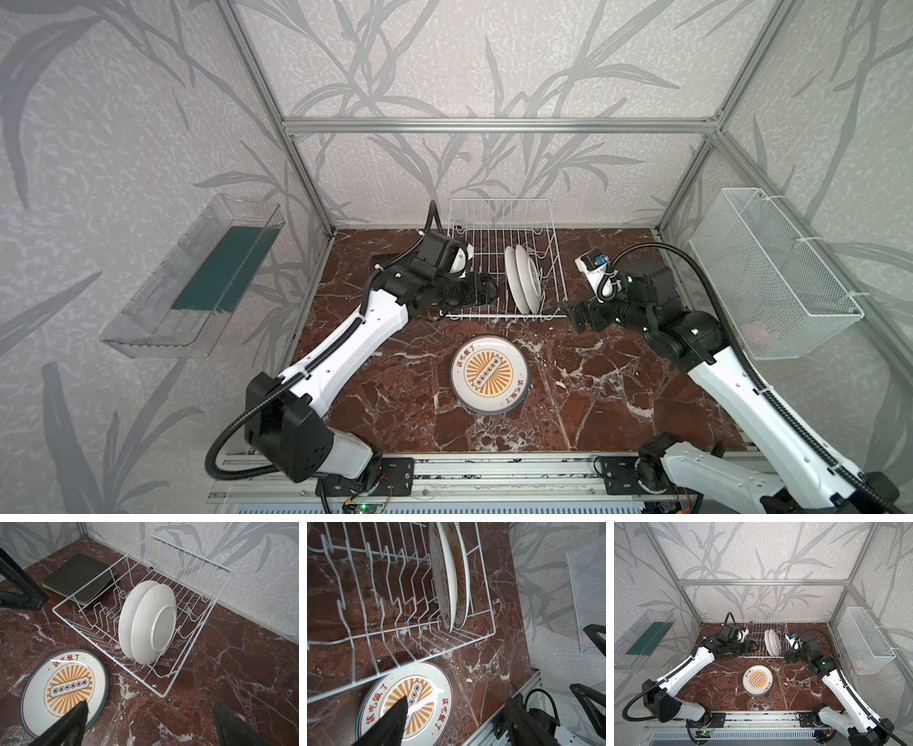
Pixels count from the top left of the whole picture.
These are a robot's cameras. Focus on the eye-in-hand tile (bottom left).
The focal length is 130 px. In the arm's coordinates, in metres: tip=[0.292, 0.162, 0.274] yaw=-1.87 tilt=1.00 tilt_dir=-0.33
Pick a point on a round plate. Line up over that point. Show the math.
Round plate: pixel (63, 692)
Spot straight below the gripper: (142, 711)
Error right in the image ≈ -0.202 m
Error up in the image ≈ 0.041 m
Image right, in the arm's axes = (cos(yaw), sin(yaw)) = (cos(-1.87), sin(-1.87)) = (-0.295, -0.956)
Image up, in the arm's axes = (-sin(yaw), cos(yaw)) = (0.956, -0.295)
Move = error right × image right + error up × image up = -0.202 × (-0.295, -0.956) + 0.041 × (0.956, -0.295) = (0.099, 0.181) m
Target = tip + move = (0.292, 0.162) + (0.099, 0.181) = (0.391, 0.343) m
Distance to move = √(0.099² + 0.181²) = 0.206 m
Lined up to begin with (within 0.02 m)? 0.206 ≥ 0.02, so no
